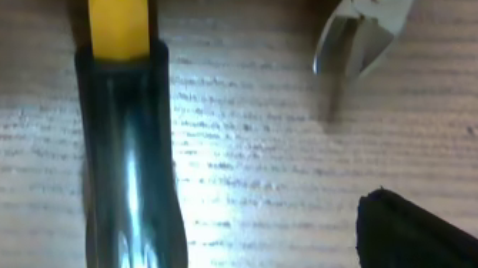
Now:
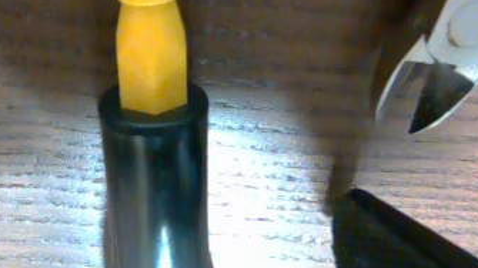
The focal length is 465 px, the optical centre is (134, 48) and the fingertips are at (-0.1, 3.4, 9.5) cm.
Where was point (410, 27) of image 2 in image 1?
out of view
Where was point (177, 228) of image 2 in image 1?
[143, 163]
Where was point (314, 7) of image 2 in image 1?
out of view
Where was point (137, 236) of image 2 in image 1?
[108, 173]
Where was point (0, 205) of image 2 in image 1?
out of view
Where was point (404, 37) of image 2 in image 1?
out of view
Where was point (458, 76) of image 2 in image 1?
[381, 29]
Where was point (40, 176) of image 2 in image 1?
[25, 127]
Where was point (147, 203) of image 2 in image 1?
[116, 140]
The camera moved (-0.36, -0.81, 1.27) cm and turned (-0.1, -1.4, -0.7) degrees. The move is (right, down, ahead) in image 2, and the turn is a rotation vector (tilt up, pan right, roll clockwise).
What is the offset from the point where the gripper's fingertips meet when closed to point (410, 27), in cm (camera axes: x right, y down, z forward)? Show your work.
Match in image 1: out of view, so can't triangulate
Estimated depth ≈ 7.7 cm
Right of the camera = (x - centre x) · depth / focal length = (410 - 134) · 7.7 / 465 = 4.6 cm
Down from the camera = (y - centre y) · depth / focal length = (27 - 48) · 7.7 / 465 = -0.3 cm
Offset = (right, down, depth) - fingertips = (4.6, -0.3, 7.7) - (-0.1, 3.4, 9.5) = (4.7, -3.7, -1.8) cm
Is that point where the fingertips would close? no
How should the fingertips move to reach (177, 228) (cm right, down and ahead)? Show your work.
Match in image 1: (143, 163)
Lens distortion: small
With the camera's turn undone = (143, 163) rotated by (0.1, 1.4, 0.7) degrees = (153, 162)
Disparity in y = 162 - 228 = -66 px
Pixels from centre = 162 - 48 = 114 px
Depth = (focal length · move down - pixels from centre · move ahead) / disparity = (465 · (-0.81) - 114 · 1.27) / (-66) = (-376.65 - 144.78) / (-66) = -521.43 / (-66) = 7.9 cm
Right of the camera = (x - centre x) · depth / focal length = (177 - 134) · 7.9 / 465 = 0.7 cm
Down from the camera = (y - centre y) · depth / focal length = (228 - 48) · 7.9 / 465 = 3.1 cm
Offset = (right, down, depth) - fingertips = (0.7, 3.1, 7.9) - (-0.1, 3.4, 9.5) = (0.8, -0.3, -1.6) cm
Is that point where the fingertips would close? yes
